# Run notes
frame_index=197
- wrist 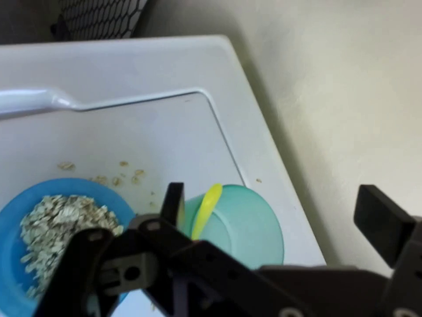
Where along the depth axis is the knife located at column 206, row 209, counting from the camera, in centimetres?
The distance from the camera to the knife located at column 206, row 209 is 22.4 cm.
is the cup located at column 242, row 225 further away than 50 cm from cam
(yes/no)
No
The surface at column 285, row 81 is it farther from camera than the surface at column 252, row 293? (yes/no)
Yes
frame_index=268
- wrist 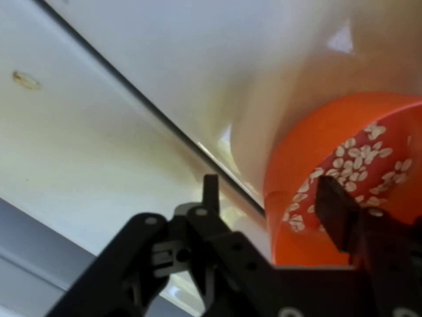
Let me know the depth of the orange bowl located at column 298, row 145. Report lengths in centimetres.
Looking through the camera, the orange bowl located at column 298, row 145 is about 14.8 cm away.
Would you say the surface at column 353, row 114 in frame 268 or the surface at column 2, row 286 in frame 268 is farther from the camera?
Between the surface at column 353, row 114 in frame 268 and the surface at column 2, row 286 in frame 268, the object deeper in the scene is the surface at column 2, row 286 in frame 268.
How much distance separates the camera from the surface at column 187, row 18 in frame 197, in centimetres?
The range from the camera to the surface at column 187, row 18 in frame 197 is 67.1 cm.
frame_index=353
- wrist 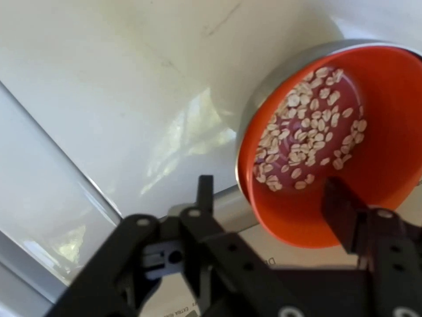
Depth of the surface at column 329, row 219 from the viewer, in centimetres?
The distance from the camera to the surface at column 329, row 219 is 15.9 cm.
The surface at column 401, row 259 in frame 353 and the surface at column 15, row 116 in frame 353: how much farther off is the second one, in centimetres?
The additional distance from the camera to the surface at column 15, row 116 in frame 353, beyond the surface at column 401, row 259 in frame 353, is 12.5 cm.
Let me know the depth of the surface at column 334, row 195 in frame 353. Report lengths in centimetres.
The distance from the camera to the surface at column 334, row 195 in frame 353 is 15.1 cm.
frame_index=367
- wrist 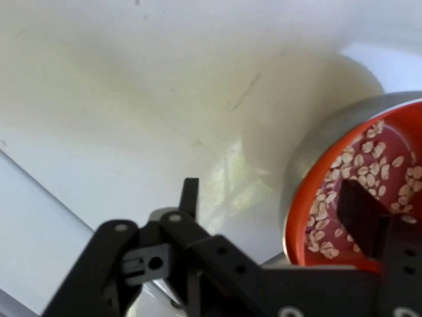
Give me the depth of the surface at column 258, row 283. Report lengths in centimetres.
In camera coordinates, the surface at column 258, row 283 has a depth of 7.9 cm.
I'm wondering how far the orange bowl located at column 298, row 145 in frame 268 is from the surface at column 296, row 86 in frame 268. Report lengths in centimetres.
In the real scene, the surface at column 296, row 86 in frame 268 and the orange bowl located at column 298, row 145 in frame 268 are separated by 3.3 cm, point to point.
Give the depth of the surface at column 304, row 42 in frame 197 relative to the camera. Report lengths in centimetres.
Measured from the camera, the surface at column 304, row 42 in frame 197 is 48.9 cm away.
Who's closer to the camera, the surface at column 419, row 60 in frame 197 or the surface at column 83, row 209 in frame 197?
Of the surface at column 419, row 60 in frame 197 and the surface at column 83, row 209 in frame 197, the shallower in depth is the surface at column 83, row 209 in frame 197.
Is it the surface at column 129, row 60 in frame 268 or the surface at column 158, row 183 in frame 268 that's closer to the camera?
Of the surface at column 129, row 60 in frame 268 and the surface at column 158, row 183 in frame 268, nearest the camera position is the surface at column 129, row 60 in frame 268.
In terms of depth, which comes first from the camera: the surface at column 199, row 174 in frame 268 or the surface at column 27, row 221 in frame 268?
In the depth comparison of the surface at column 199, row 174 in frame 268 and the surface at column 27, row 221 in frame 268, the closer one is the surface at column 199, row 174 in frame 268.
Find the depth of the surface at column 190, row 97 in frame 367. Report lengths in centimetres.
The distance from the camera to the surface at column 190, row 97 in frame 367 is 18.9 cm.
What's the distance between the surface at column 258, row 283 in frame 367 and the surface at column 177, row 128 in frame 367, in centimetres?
The segment joining the surface at column 258, row 283 in frame 367 and the surface at column 177, row 128 in frame 367 has a length of 13.1 cm.
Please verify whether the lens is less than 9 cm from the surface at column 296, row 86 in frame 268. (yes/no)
No
